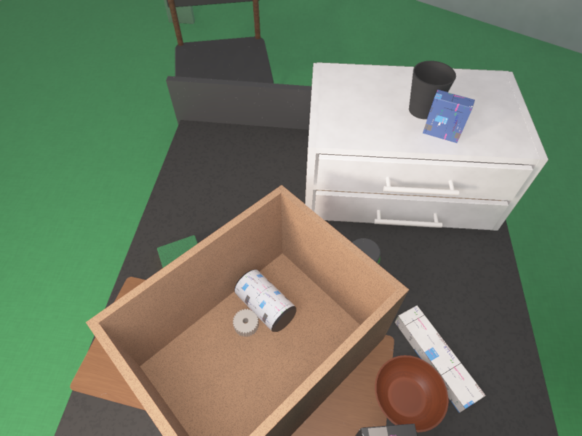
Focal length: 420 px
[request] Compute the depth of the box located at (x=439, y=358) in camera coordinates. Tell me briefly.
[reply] Depth: 78.4 centimetres.
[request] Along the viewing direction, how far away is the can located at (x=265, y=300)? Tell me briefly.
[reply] The can located at (x=265, y=300) sits about 80.6 centimetres away.
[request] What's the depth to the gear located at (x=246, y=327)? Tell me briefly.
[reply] It's about 82.7 centimetres away.
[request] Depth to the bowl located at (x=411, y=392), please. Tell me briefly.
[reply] It's about 77.6 centimetres away.
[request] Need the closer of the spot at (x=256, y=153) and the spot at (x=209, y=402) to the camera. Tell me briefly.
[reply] Looks like the spot at (x=209, y=402).
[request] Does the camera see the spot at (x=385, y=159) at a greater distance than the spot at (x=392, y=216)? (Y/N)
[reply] N
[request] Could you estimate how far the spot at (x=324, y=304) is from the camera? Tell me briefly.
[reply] That's 88.0 centimetres.
